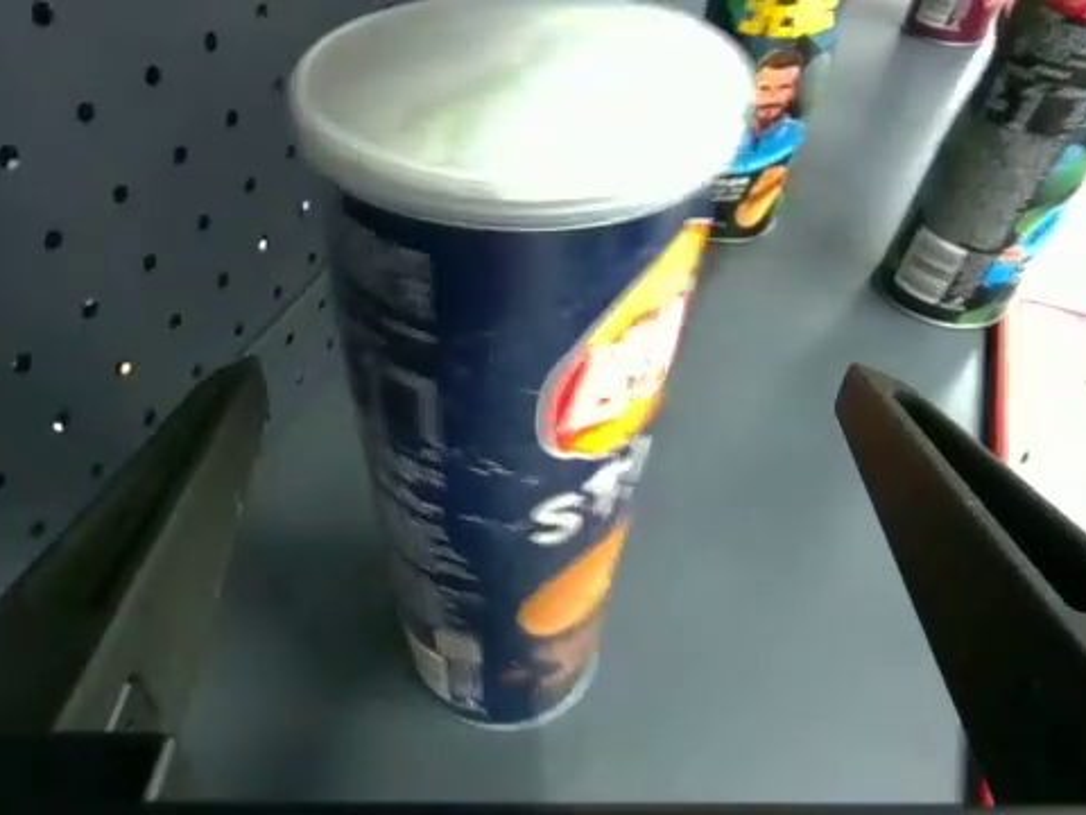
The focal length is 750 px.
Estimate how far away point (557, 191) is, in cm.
10.7
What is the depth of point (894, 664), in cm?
26.8
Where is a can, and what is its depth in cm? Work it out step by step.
Position in the image: (1037, 116)
Endpoints: (964, 106), (1085, 178)
Size in the image = sqrt((1085 - 964)^2 + (178 - 106)^2) = 141 px
True size ≈ 6.0 cm
Distance from the camera = focal length * true size / size in the image = 750 * 6.0 / 141 = 31.9 cm
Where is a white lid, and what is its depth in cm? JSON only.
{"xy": [510, 114], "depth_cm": 11.7}
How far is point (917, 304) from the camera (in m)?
0.38
